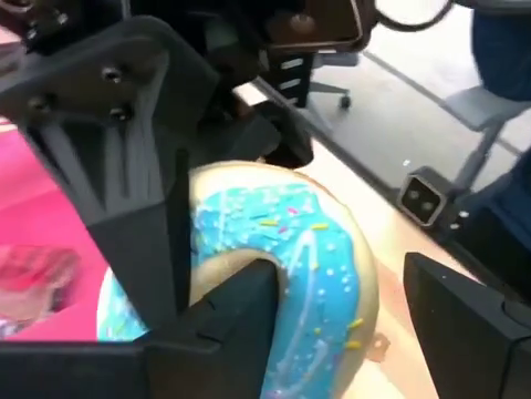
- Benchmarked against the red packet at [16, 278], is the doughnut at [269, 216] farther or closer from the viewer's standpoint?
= closer
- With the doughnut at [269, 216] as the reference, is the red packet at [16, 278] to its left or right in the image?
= left
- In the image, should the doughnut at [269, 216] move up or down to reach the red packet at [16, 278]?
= down
